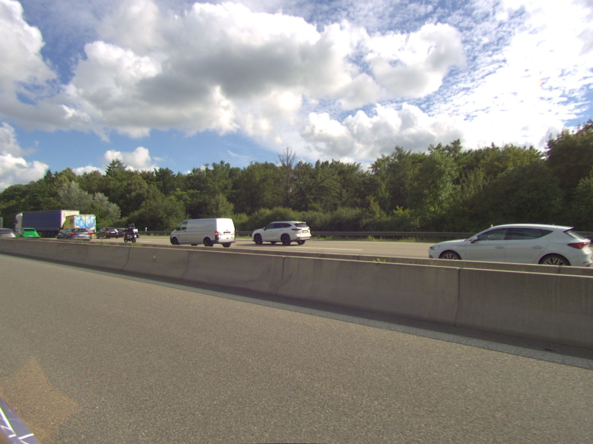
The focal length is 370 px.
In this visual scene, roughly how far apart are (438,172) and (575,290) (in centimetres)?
3401

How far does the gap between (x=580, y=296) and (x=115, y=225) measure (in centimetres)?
8081

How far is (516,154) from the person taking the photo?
63287 mm

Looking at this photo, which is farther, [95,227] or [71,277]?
[95,227]

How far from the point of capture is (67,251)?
51.6ft

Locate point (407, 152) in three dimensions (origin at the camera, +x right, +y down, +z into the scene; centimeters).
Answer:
(1988, -1200, 6644)

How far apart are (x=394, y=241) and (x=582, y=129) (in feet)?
63.0

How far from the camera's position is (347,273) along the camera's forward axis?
665 centimetres

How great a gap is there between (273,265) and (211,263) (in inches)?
83.8

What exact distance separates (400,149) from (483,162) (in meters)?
13.7

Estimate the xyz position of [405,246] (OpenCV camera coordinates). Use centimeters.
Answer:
(718, 161, 2460)

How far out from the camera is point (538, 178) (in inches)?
1189

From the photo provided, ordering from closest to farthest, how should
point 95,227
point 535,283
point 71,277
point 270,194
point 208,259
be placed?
point 535,283, point 208,259, point 71,277, point 95,227, point 270,194

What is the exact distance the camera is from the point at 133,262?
11841mm

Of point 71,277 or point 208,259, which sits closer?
point 208,259

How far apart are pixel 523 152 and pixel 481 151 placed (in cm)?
757

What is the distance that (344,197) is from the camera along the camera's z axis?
70.6 meters

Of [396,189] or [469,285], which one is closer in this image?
[469,285]

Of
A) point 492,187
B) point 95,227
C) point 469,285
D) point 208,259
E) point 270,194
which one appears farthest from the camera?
point 270,194

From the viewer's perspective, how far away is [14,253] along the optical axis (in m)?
20.7

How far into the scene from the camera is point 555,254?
9.95 metres

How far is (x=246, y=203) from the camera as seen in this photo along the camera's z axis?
76.9m

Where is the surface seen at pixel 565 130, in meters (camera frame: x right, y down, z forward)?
(22.78, -7.58, 31.73)
